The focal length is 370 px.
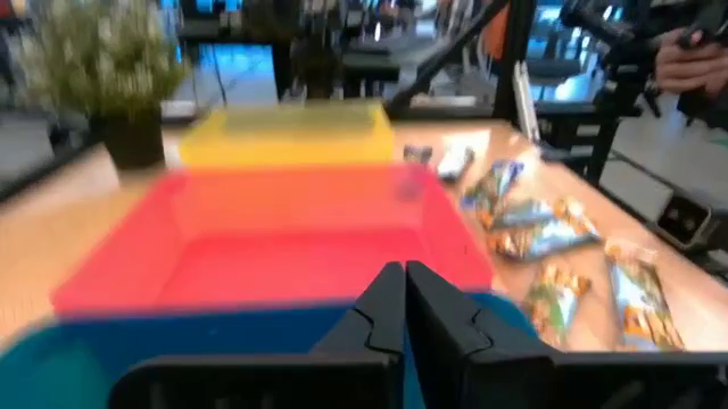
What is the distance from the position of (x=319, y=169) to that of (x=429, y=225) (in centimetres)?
12.1

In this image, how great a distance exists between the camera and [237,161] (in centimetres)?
44.9

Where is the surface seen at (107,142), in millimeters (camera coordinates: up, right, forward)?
(88, -349, 490)

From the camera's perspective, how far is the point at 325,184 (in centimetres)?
37.3

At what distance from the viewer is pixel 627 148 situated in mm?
2554

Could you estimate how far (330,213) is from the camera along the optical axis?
38.5 centimetres

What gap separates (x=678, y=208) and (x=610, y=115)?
1.570ft

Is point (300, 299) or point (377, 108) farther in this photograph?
point (377, 108)

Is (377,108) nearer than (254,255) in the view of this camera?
No

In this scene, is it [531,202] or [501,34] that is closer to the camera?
[531,202]

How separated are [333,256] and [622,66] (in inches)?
27.89

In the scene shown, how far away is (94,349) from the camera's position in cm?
19.7

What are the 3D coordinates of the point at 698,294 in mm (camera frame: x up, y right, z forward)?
(-70, 267, 294)

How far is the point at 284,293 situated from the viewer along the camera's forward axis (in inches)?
11.80

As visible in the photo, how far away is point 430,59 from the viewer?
0.681 meters

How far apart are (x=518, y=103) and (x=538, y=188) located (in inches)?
10.45

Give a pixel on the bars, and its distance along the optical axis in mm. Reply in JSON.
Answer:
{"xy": [546, 232], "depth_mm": 354}

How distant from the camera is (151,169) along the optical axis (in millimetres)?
525
